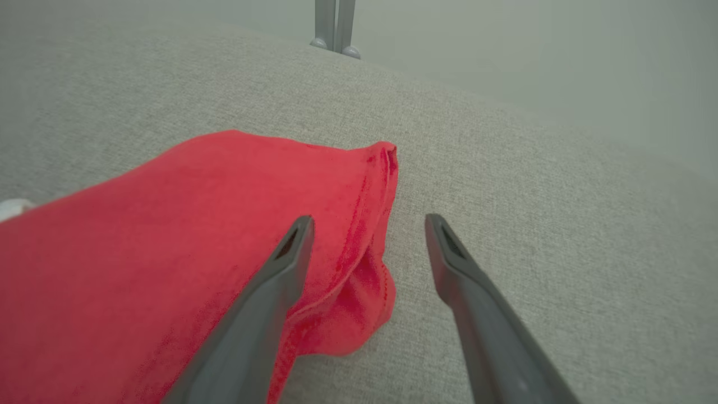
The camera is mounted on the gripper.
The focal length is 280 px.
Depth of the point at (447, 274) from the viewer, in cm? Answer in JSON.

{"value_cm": 8.5}

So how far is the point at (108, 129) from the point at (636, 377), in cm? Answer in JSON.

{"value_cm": 32.8}

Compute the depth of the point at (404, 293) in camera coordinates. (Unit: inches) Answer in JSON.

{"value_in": 5.4}

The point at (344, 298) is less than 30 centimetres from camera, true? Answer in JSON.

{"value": true}

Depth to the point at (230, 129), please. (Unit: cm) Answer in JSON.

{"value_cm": 18.1}

